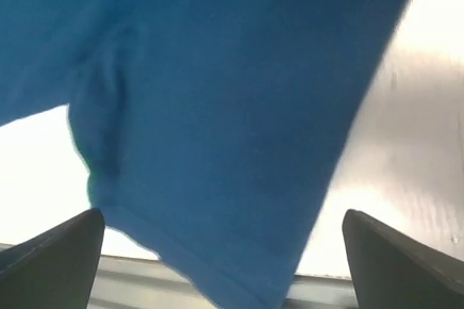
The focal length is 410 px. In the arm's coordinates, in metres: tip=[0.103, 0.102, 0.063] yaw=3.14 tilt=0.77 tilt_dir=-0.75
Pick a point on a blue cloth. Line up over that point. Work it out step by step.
Blue cloth: at (209, 42)
Where the gripper would land: (297, 162)
Gap right in the image ≈ -0.055 m
Gap up in the image ≈ 0.051 m
Image right, in the arm's axes = (cos(yaw), sin(yaw)) = (cos(3.14), sin(3.14)) = (-1.000, 0.002)
Image up, in the arm's axes = (-sin(yaw), cos(yaw)) = (-0.002, -1.000)
Move = gap right × image right + gap up × image up = -0.055 × (-1.000, 0.002) + 0.051 × (-0.002, -1.000) = (0.055, -0.051) m
Target = tip + move = (0.103, 0.102) + (0.055, -0.051) = (0.158, 0.051) m
Length of the move = √(0.055² + (-0.051)²) = 0.075 m
Lined up already (within 0.02 m)? 0.075 ≥ 0.02, so no
